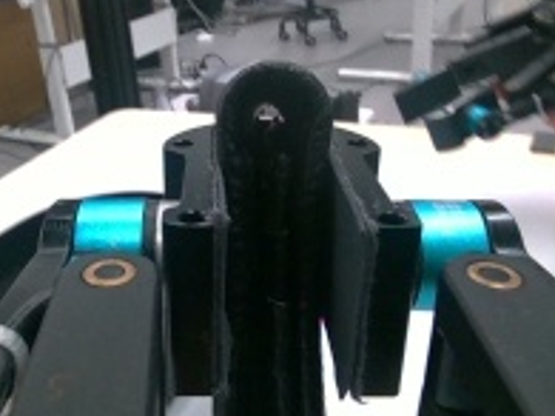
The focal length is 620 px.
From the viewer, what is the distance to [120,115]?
70.5cm

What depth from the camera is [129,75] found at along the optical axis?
1.383 m

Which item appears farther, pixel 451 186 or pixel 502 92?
pixel 451 186

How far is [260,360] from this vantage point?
93mm

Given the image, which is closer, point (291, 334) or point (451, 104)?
point (291, 334)

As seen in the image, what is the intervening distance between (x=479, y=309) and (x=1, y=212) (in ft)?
1.540

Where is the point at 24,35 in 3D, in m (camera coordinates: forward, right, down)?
(2.430, -1.051, -0.714)

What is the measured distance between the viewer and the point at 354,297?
0.276 feet

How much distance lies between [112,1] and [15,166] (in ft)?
3.658

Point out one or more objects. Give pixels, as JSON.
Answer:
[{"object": "flat black panel", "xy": [268, 118]}]

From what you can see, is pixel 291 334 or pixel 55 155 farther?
pixel 55 155

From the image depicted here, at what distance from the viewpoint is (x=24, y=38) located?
95.79 inches

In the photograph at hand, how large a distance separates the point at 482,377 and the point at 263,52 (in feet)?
10.675

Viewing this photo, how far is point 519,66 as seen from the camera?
37.4 centimetres

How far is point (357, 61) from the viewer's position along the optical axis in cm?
301.9

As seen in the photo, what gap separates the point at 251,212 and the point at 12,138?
8.295 ft

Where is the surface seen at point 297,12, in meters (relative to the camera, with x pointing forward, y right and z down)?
(3.707, 0.113, -1.180)

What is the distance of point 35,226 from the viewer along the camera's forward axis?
1.294 feet
